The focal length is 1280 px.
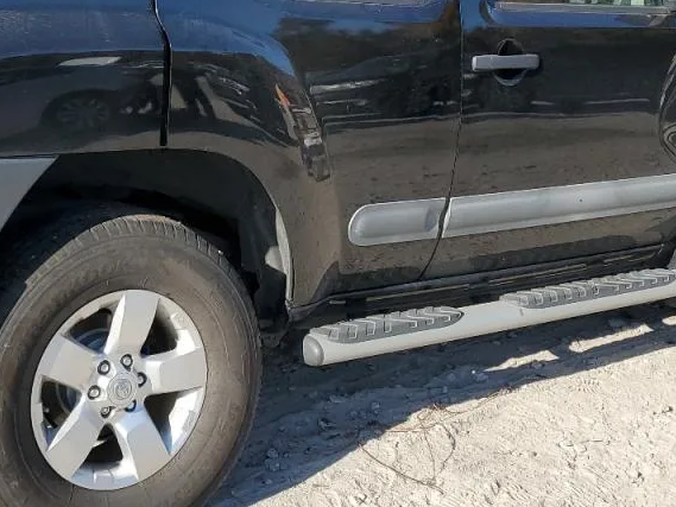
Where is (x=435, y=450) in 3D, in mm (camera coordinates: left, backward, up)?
(-293, -4079, -604)

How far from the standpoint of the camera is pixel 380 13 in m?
3.60

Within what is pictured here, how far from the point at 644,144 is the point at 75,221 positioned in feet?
7.15

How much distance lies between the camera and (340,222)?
3.61 metres

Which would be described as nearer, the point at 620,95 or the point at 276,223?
the point at 276,223

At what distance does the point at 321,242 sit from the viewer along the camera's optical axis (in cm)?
356

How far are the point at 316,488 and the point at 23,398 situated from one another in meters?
1.06

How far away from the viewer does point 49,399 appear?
3173mm

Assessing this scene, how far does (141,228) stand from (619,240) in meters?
2.05

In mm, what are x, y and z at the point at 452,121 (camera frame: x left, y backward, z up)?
(-331, -3796, 388)

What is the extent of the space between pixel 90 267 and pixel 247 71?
0.64 m

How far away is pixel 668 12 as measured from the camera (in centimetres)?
448

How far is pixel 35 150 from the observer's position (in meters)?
2.87

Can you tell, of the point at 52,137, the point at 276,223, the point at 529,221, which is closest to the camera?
the point at 52,137

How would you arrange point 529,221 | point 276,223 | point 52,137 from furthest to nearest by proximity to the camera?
point 529,221
point 276,223
point 52,137

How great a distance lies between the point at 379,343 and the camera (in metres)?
3.74

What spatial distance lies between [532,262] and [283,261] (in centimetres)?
114

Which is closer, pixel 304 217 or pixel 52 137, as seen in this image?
pixel 52 137

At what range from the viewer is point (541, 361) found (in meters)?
4.94

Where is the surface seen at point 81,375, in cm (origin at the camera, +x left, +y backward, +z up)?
(63, -312, -30)

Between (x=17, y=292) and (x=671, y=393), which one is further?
(x=671, y=393)

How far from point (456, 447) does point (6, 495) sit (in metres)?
1.58

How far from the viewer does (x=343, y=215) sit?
3.62 metres
